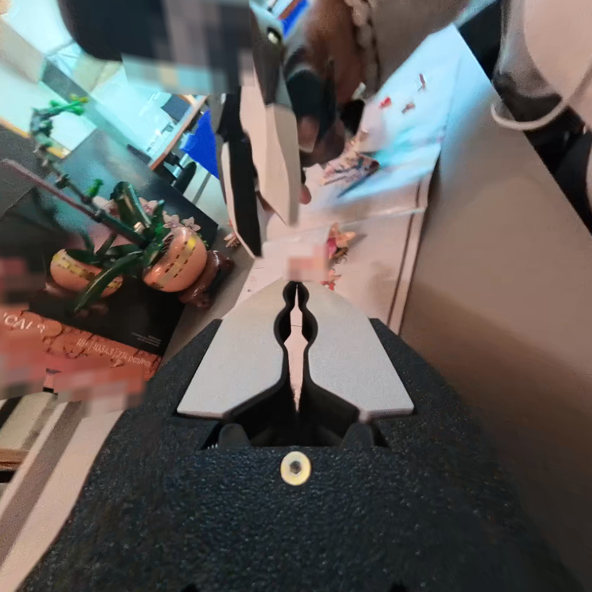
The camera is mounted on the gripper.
camera to point 123,143 distance pls
Use millimetres. Return JSON.
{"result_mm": 4247}
How far are point 130,468 and point 549,418 from each other? Use millimetres. Return JSON.
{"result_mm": 135}
Compute the depth of point 549,418 in camera coordinates. Use millimetres. Return JSON.
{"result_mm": 92}
Does point 138,305 sit beyond the 200 mm mark from the camera? Return JSON.
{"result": true}
depth of point 130,468
Use millimetres. Return JSON.
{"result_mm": 54}
Estimate the camera's range to point 538,458. Use millimetres. Return JSON.
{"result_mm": 89}
the depth at point 70,452? Use millimetres. Return JSON.
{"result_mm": 342}
